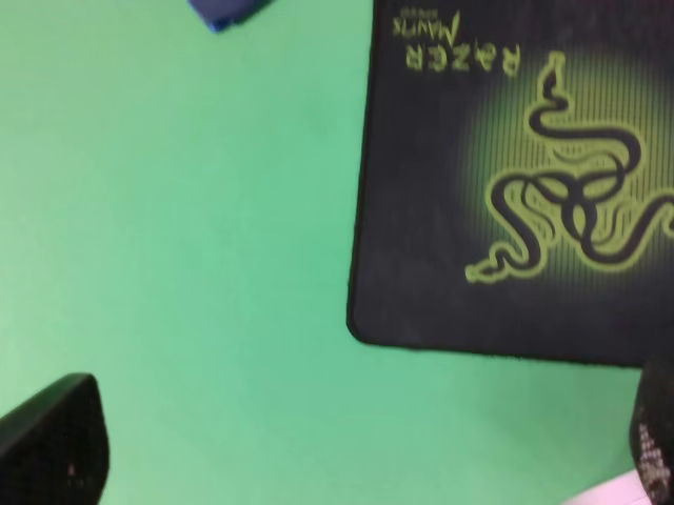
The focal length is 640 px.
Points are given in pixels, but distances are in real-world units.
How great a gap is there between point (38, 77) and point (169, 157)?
0.105 metres

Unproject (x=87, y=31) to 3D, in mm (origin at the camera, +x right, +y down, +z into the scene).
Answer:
(-165, -146, 432)

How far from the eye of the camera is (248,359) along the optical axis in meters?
0.409

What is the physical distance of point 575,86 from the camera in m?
0.407

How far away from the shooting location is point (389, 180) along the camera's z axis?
0.410m

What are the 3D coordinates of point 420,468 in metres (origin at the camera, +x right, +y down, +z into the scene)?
(0.052, 0.135, 0.397)

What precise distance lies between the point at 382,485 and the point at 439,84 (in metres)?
0.255

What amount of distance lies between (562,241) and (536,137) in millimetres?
68

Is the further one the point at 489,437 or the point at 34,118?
the point at 34,118

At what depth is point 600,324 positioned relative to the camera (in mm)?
396

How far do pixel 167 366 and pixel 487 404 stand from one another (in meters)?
0.203

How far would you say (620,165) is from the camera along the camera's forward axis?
1.319 feet

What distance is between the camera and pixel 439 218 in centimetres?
40.6

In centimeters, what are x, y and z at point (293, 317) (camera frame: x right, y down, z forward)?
(-2.7, 4.3, 41.0)

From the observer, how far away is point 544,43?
1.347 ft

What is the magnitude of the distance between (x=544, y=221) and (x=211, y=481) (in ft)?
0.869

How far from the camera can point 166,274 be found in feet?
1.368

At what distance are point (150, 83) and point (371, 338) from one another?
0.222 m

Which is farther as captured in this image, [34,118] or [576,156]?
[34,118]

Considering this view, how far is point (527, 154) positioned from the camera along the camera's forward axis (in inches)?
15.97
